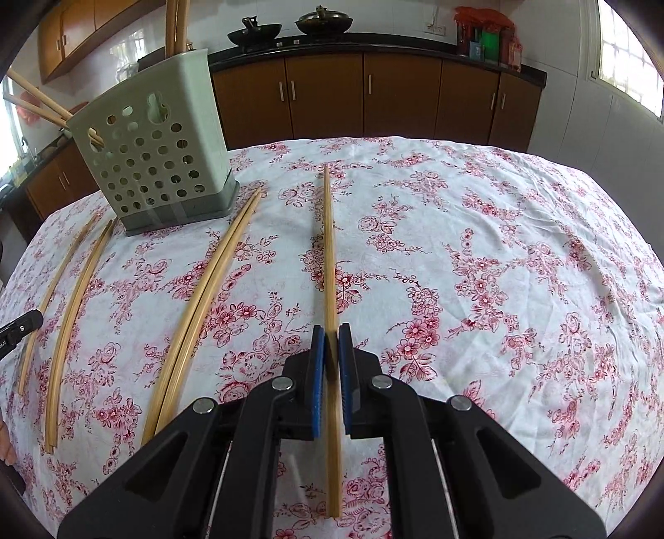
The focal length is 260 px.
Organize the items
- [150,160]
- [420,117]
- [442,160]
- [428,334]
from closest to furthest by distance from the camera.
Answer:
[428,334] → [150,160] → [442,160] → [420,117]

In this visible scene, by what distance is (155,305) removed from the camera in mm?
143

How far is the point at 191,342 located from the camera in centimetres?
12.3

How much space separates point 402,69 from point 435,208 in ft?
3.93

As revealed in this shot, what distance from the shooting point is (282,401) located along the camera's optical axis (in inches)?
2.82

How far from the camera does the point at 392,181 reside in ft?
0.74

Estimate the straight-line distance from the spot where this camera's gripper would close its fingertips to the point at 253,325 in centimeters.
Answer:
4.5

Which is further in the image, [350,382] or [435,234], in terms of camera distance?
[435,234]

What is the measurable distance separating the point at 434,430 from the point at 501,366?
7.3 centimetres

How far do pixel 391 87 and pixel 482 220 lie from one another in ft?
3.92

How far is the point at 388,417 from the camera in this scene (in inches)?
2.62

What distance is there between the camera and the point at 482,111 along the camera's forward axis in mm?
1051

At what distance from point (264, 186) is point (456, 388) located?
0.724ft

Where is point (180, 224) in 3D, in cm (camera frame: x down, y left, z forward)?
(-4.0, 13.6, 19.9)

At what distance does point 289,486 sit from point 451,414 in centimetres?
7.6

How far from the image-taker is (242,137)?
1171 millimetres

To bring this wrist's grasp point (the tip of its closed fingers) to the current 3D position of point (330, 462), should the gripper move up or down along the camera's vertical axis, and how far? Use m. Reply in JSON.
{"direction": "down", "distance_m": 0.047}

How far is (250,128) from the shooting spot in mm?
1139

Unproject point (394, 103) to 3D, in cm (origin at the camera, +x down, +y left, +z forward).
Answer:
(-83.9, -31.9, 107.1)

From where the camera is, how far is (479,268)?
0.500ft

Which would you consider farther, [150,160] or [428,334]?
[150,160]

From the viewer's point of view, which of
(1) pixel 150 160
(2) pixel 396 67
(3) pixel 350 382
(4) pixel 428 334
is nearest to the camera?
(3) pixel 350 382

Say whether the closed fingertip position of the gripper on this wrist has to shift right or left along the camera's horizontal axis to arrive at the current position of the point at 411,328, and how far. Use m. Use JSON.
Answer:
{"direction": "right", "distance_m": 0.041}

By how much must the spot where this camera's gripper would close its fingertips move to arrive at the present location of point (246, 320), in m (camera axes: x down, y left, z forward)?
(-0.008, 0.049, 0.007)

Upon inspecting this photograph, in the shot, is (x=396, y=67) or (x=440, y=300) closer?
(x=440, y=300)

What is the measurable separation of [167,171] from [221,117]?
122.9 cm

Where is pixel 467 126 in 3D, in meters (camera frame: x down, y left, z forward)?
(-0.810, -0.767, 1.141)
